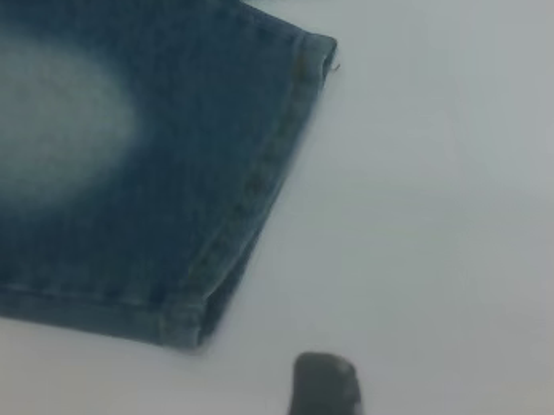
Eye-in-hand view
For the log: distance between the surface at (257, 310) and the surface at (262, 120)? Roughly is fine.
Answer: Around 10 cm, point to point.
How much distance lies between the surface at (101, 335) and the surface at (246, 403), point to point? Roughly is fine.
Answer: Looks like 7 cm.
Can you see whether the surface at (246, 403) or the surface at (59, 149) is farther from the camera?
Answer: The surface at (59, 149) is the farther one.
What's the range from the camera to the surface at (257, 310)? Roughly is fine.
Answer: Somewhere near 43 cm.
Give me the range from the camera to the surface at (198, 329). Roughly is fine.
Answer: That's 43 cm.
If I'm looking through this camera, how far away is the surface at (262, 120)? Roughly is fine.
Answer: That's 48 cm.
What's the depth to the surface at (101, 335)? Roughly is fine.
Answer: 43 cm, roughly.
